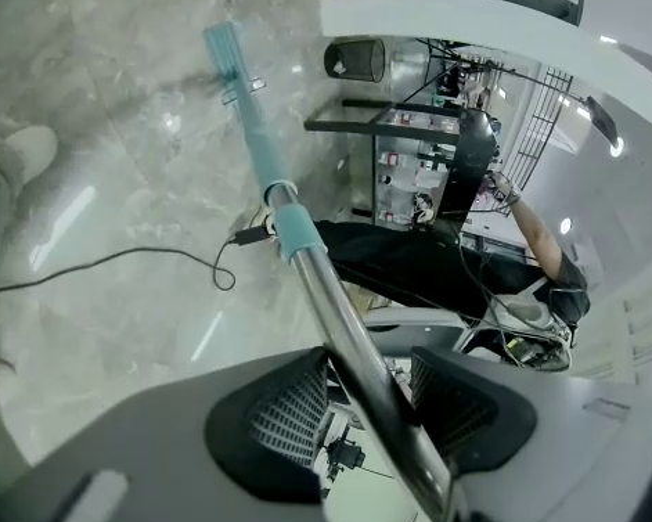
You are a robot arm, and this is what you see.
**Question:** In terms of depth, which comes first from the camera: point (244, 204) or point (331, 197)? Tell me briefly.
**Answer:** Point (244, 204), by the look of it.

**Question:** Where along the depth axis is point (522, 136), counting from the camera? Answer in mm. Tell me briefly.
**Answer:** 3757 millimeters.

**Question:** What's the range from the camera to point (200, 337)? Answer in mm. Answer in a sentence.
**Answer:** I'd say 759 millimeters.

